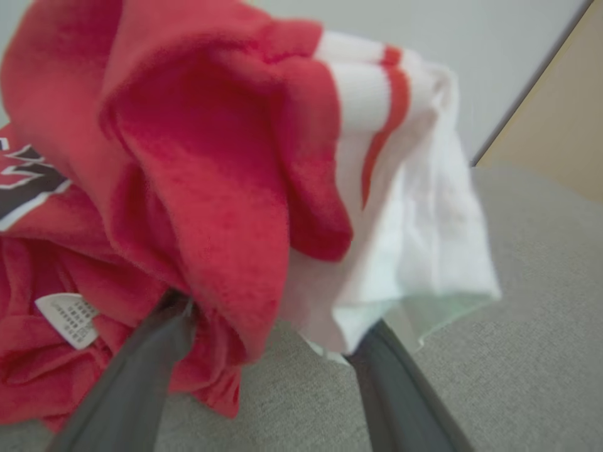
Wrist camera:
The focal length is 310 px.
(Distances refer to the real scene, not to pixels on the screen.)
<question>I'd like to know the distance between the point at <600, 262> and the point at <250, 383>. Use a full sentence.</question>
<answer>The Euclidean distance from the point at <600, 262> to the point at <250, 383> measures 33.9 cm.</answer>
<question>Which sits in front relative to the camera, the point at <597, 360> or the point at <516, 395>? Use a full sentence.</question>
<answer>From the camera's viewpoint, the closer of the point at <597, 360> and the point at <516, 395> is the point at <516, 395>.</answer>
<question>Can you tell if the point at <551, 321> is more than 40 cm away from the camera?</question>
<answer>no</answer>
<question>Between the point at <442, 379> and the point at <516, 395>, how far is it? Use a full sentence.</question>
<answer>In the real scene, the point at <516, 395> and the point at <442, 379> are separated by 4.1 cm, point to point.</answer>
